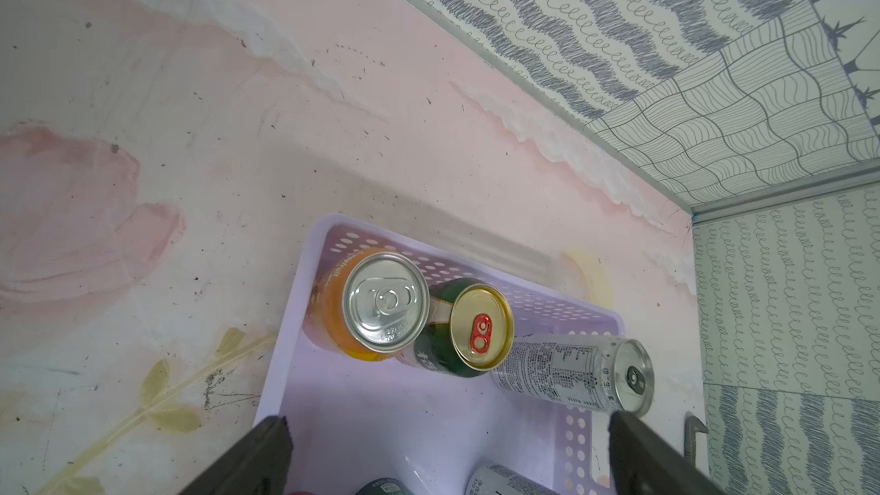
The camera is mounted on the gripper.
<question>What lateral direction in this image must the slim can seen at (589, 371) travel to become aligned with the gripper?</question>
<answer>left</answer>
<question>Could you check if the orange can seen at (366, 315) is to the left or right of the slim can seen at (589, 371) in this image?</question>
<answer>left</answer>
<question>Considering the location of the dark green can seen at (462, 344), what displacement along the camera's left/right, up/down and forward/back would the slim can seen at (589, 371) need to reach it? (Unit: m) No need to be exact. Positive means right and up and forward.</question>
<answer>[-0.10, 0.03, -0.04]</answer>
